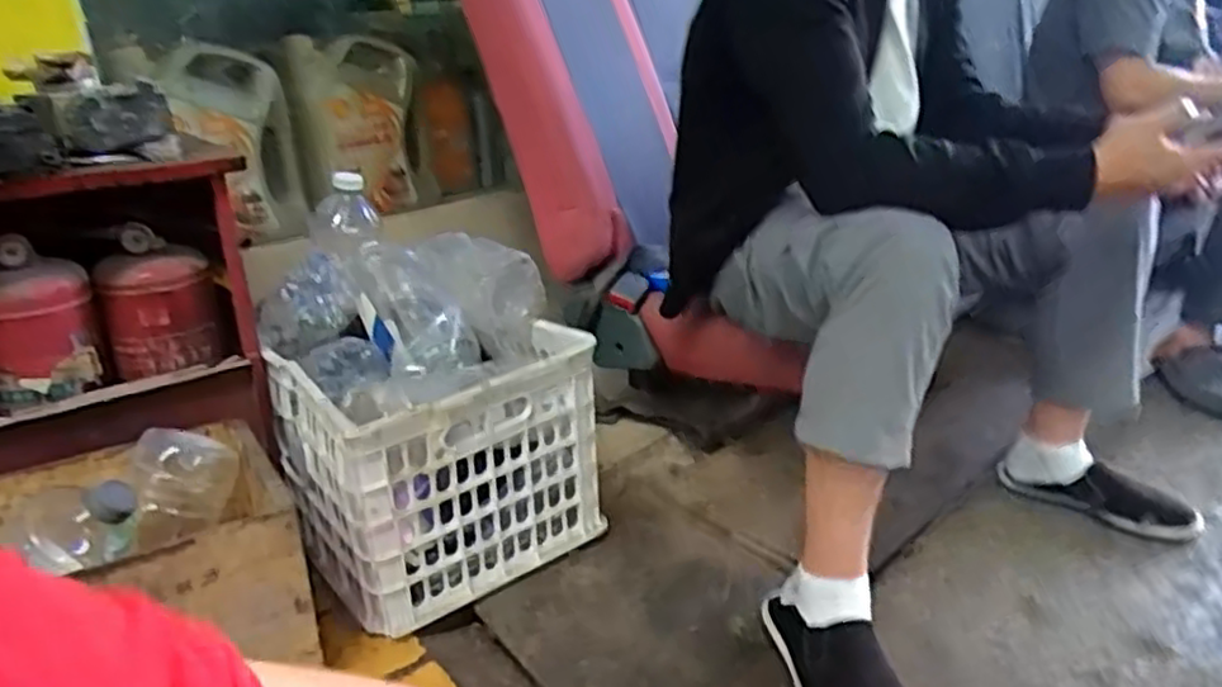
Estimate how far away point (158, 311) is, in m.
0.975
